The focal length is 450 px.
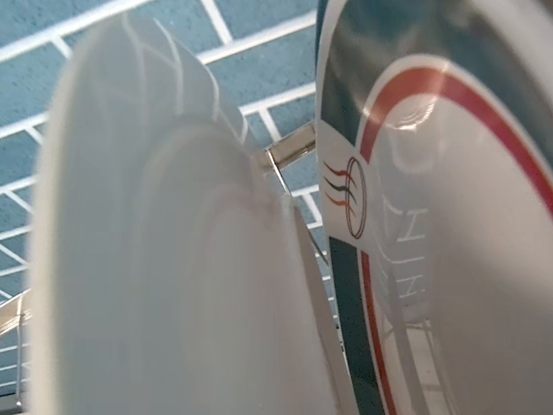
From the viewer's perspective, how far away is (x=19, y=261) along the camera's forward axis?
44.7 centimetres

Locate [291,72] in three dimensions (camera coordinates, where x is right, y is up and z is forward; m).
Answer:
(0.012, 0.077, 0.294)

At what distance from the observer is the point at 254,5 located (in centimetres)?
26.6

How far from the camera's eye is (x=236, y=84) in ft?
0.991

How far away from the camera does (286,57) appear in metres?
0.287

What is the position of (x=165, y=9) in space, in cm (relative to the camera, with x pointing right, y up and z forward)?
(-5.9, 9.9, 27.1)

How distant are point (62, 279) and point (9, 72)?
28.9 cm

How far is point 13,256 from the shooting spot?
0.442 m

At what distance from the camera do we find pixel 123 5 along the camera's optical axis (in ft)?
0.888

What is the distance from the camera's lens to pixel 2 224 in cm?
40.8

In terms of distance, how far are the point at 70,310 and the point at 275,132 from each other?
0.911 ft

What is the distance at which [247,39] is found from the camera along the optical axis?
0.280 metres

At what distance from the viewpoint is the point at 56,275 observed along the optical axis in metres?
0.059

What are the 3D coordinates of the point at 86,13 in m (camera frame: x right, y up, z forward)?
(-0.102, 0.097, 0.274)
